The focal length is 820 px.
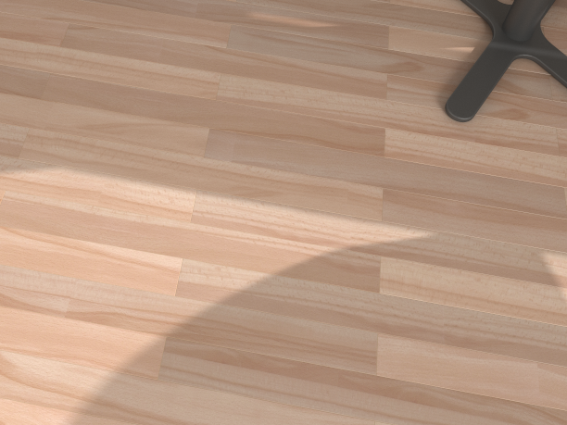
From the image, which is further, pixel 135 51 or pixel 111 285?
pixel 135 51

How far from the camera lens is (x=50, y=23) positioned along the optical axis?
203 centimetres

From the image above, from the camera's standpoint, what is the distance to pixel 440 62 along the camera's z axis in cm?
212

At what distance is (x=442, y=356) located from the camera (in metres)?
1.73

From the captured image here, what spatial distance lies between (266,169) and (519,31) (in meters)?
0.79

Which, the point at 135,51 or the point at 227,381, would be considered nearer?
the point at 227,381

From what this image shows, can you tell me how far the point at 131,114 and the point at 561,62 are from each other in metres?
1.11

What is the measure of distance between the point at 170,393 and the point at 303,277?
1.18 ft

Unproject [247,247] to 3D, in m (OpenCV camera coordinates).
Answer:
(-0.08, 0.07, 1.79)

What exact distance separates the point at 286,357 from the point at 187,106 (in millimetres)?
641

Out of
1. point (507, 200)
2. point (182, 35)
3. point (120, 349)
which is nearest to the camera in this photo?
point (120, 349)

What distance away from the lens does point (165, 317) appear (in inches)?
66.5

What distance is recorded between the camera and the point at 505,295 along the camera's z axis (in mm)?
1811

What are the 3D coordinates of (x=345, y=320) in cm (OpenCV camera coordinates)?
(12, 21, 174)

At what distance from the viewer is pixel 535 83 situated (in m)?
2.12

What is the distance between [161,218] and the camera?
1.79 metres

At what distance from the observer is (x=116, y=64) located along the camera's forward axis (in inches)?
78.3

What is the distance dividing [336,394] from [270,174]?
0.50m

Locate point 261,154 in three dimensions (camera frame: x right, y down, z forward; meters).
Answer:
(-0.05, -0.13, 1.91)

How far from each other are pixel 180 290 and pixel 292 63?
0.67 meters

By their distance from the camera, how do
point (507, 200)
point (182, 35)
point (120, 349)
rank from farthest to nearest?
point (182, 35) > point (507, 200) > point (120, 349)

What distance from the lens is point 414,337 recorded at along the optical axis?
1.74 m

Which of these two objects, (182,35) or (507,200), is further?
(182,35)
